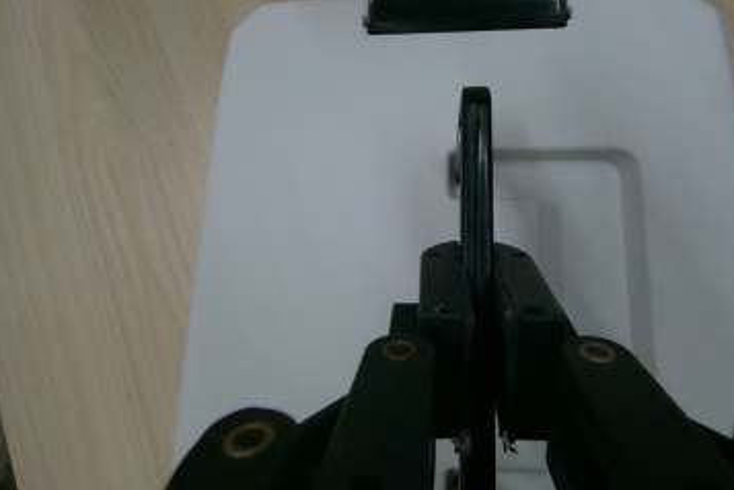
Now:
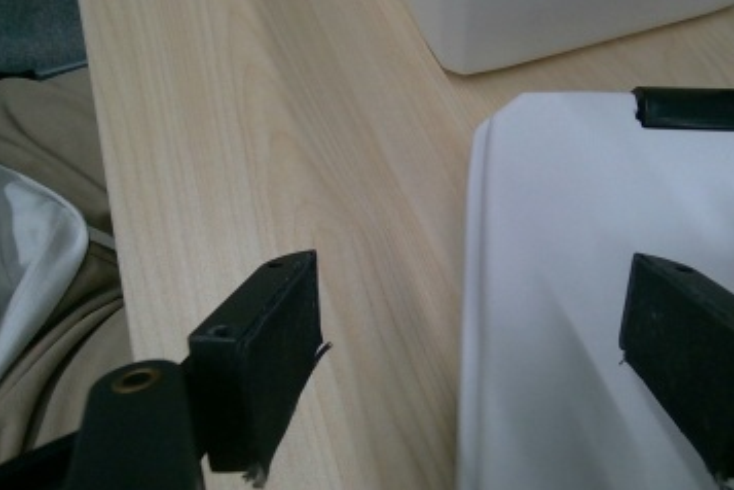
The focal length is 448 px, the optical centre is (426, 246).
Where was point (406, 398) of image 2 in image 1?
[180, 292]
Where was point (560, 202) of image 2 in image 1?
[276, 117]
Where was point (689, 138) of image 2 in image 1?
[409, 43]
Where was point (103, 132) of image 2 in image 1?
out of view
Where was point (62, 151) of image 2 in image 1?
out of view
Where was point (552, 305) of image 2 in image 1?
[254, 213]
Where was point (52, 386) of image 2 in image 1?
out of view
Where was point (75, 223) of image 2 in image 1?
out of view
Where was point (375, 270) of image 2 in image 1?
[160, 185]
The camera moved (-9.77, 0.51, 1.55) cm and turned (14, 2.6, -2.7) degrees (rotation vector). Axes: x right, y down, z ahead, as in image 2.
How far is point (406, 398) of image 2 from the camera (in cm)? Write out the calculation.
Match in image 1: (180, 292)
Lens distortion: small
With the camera's turn undone = (180, 292) rotated by (-14, -2.6, 2.7) degrees = (133, 397)
Shift in x = 133 − 406 = -273 px
Pixels from centre = 133 − 426 = -293 px
Depth = (focal length × move right − pixels from centre × move ahead) / shift = (448 × (-9.77) − (-293) × 1.55) / (-273) = (-4376.96 − (-454.15)) / (-273) = -3922.81 / (-273) = 14.4 cm
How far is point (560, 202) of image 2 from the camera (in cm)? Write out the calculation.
Match in image 1: (276, 117)
Lens distortion: small
With the camera's turn undone = (276, 117) rotated by (-14, -2.6, 2.7) degrees = (263, 222)
Shift in x = 263 − 560 = -297 px
Pixels from centre = 263 − 426 = -163 px
Depth = (focal length × move right − pixels from centre × move ahead) / shift = (448 × (-9.77) − (-163) × 1.55) / (-297) = (-4376.96 − (-252.65)) / (-297) = -4124.31 / (-297) = 13.9 cm
